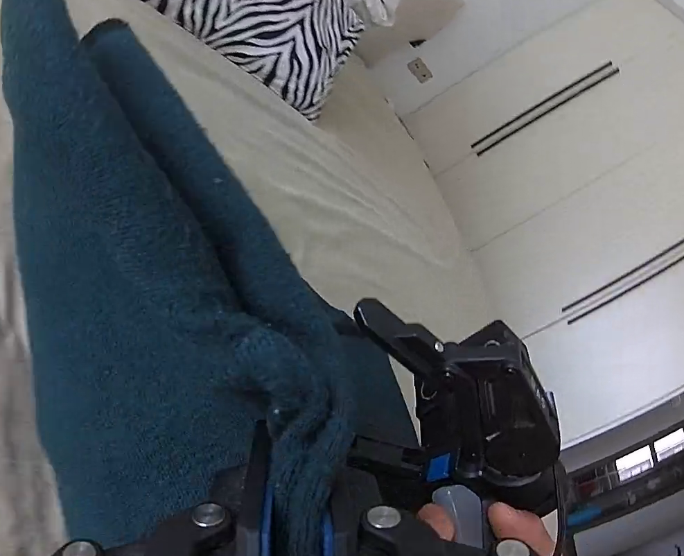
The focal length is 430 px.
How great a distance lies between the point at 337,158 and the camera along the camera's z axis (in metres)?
0.753

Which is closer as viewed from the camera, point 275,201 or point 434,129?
point 275,201

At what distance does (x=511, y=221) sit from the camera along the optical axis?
1986mm

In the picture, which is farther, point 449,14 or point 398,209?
point 449,14

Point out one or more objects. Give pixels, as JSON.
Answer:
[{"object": "teal knit garment", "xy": [125, 258]}]

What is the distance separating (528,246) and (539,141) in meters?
0.583

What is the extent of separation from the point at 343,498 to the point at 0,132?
310 mm

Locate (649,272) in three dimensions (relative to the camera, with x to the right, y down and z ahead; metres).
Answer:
(1.355, -0.060, 1.505)

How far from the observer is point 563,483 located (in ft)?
0.638

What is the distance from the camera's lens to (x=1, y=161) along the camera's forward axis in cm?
20.6

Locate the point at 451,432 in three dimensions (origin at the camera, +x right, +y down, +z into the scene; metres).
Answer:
(0.052, 0.070, 0.184)

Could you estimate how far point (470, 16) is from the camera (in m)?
1.942

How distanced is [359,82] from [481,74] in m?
1.270

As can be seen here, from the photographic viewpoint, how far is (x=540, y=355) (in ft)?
5.730

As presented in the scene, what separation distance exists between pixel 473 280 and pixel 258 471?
47.72 inches

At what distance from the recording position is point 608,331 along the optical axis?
1569 millimetres

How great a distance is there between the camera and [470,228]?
2121 millimetres

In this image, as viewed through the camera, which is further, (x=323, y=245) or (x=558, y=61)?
(x=558, y=61)
